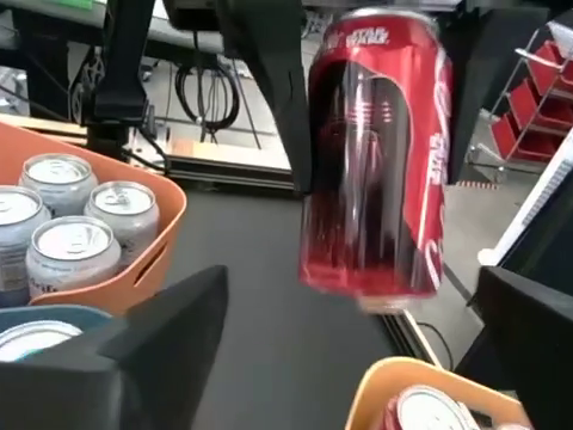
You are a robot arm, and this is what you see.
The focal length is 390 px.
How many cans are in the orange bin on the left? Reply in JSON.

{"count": 4}

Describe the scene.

A black gripper holds a red drink can above a dark grey surface. Bins with more cans sit to the left and at the lower right. Cables, equipment and a rack of red bins are visible in the background.

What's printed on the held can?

It has white "Star Wars" lettering and a dark picture on a red background.

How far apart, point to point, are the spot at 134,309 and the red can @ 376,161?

10.6cm.

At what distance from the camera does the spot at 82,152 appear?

41.6cm.

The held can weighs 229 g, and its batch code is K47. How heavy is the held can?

229 g

